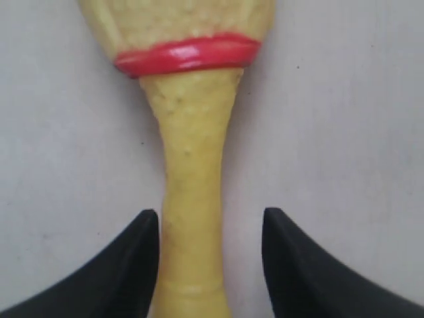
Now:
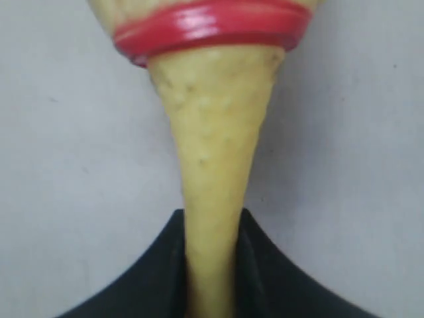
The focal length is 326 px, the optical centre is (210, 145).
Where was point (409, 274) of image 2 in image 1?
hidden
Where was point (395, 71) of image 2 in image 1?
[298, 71]
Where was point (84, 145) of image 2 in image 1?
out of view
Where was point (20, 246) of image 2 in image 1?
out of view
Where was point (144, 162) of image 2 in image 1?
[27, 142]
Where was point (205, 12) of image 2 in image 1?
moved
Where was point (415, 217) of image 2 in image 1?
[305, 213]
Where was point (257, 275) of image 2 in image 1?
on the gripper
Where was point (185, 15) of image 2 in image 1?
moved
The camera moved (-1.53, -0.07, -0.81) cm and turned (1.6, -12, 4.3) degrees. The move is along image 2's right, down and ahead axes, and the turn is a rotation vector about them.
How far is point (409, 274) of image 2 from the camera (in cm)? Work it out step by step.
In image 1: hidden, so can't triangulate
Depth by eye: about 17.2 cm
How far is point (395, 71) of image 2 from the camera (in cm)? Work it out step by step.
In image 1: (298, 71)
Lens distortion: small
Corrected for the turn = (298, 71) rotated by (-1.6, 12, -4.3) degrees = (370, 65)
Shift in x = 370 - 395 = -25 px
Pixels from centre = 370 - 210 = 160 px
Depth = (focal length * move right - pixels from centre * move ahead) / shift = (326 * (-1.53) - 160 * (-0.81)) / (-25) = (-498.78 - (-129.6)) / (-25) = -369.18 / (-25) = 14.8 cm
